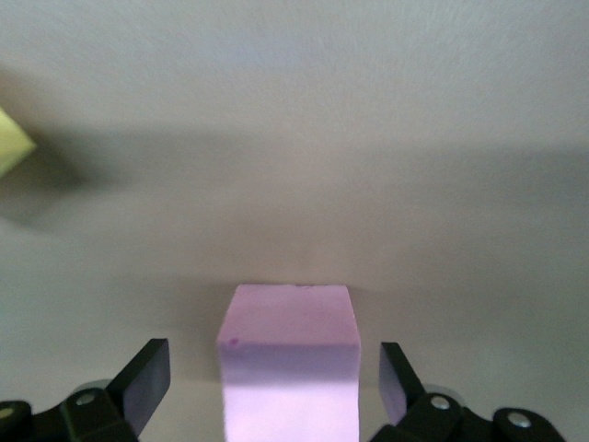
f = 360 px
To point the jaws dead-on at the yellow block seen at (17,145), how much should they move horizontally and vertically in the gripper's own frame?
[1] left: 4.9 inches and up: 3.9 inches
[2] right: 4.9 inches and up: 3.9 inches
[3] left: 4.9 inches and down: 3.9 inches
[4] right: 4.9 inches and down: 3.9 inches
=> [1] left: 4.9 inches and up: 3.9 inches
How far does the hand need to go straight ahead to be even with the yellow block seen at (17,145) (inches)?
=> 0.6 inches
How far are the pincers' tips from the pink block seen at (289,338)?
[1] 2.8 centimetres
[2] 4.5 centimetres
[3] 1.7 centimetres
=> [3] 1.7 centimetres
